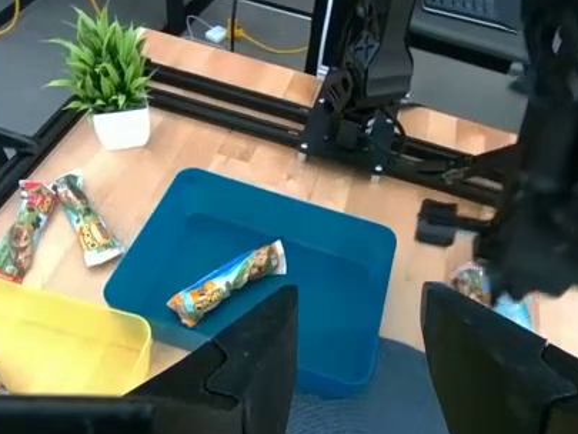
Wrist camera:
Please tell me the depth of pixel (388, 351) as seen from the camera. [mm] Seen from the camera, pixel (388, 351) lies at a depth of 489 mm.
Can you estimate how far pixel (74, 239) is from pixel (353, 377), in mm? The distance from pixel (353, 377) to pixel (74, 239) is 343 mm.
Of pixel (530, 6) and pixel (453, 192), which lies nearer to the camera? Of pixel (530, 6) and pixel (453, 192), the shallower in depth is pixel (530, 6).
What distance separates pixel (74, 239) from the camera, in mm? Seen from the camera, pixel (74, 239) lies at a depth of 529 mm.
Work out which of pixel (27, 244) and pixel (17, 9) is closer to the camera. Comparing how far pixel (27, 244) and pixel (17, 9) are from the camera, the nearer is pixel (27, 244).
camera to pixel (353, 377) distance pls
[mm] In this image, the depth of pixel (353, 377) is roughly 460 mm.
